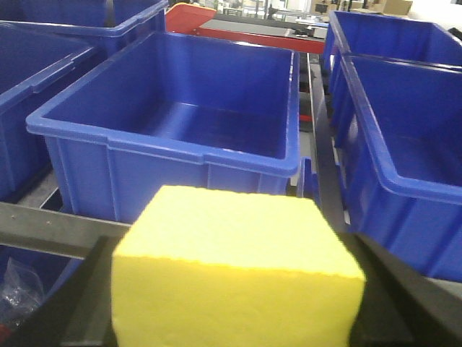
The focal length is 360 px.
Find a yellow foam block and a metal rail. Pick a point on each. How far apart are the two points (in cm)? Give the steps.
Yellow foam block: pixel (234, 271), depth ≈ 7.5 cm
Metal rail: pixel (50, 228), depth ≈ 54.9 cm
Difference across the image ≈ 28.6 cm
Depth difference = 54.9 - 7.5 = 47.4 cm
Straight-line distance = √(difference across the image² + depth difference²) = √(28.6² + 47.4²) = 55.4 cm
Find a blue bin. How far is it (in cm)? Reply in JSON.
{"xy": [181, 108], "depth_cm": 85.8}
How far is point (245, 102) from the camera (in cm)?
81.2
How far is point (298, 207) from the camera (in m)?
0.104
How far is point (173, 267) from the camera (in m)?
0.075
